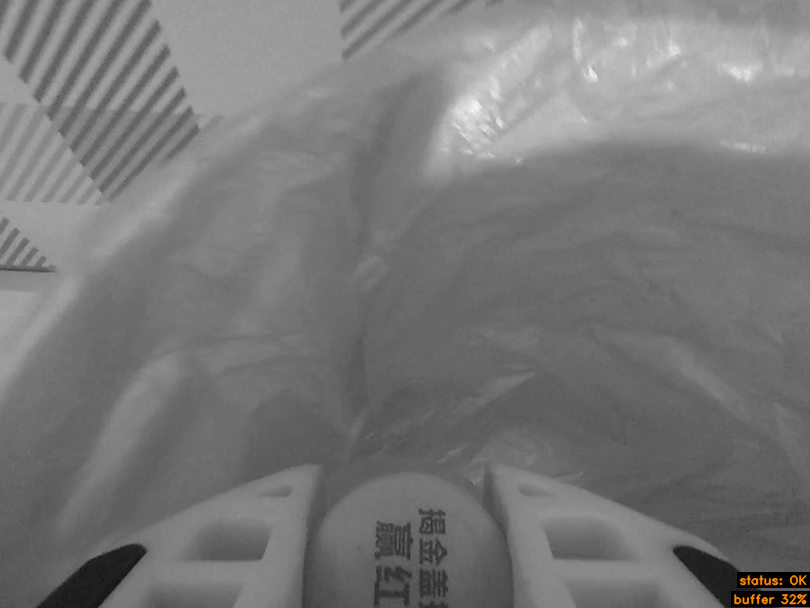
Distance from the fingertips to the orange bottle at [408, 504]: 0.022 m.
